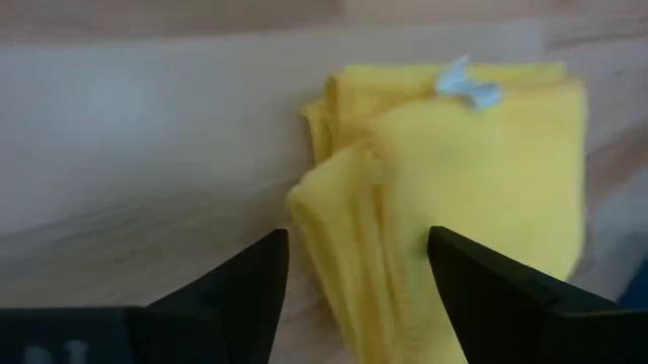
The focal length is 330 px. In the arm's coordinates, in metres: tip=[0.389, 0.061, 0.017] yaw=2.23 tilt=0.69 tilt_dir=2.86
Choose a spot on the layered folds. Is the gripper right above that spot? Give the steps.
Layered folds: pixel (344, 243)
Going straight down, the gripper lands at: (357, 242)
Gap right in the picture ≈ -0.010 m
Gap up in the picture ≈ 0.002 m
Picture right, in the arm's axes = (cos(yaw), sin(yaw)) = (cos(2.23), sin(2.23)) = (-0.612, 0.790)
Picture up, in the arm's axes = (-sin(yaw), cos(yaw)) = (-0.790, -0.612)
Move = gap right * picture right + gap up * picture up = -0.010 * (-0.612, 0.790) + 0.002 * (-0.790, -0.612) = (0.005, -0.009) m
New position = tip + move = (0.389, 0.061) + (0.005, -0.009) = (0.394, 0.052) m
Distance to move = sqrt(0.005^2 + (-0.009)^2) = 0.010 m
Lined up (within 0.02 m)? 0.010 < 0.02, so yes
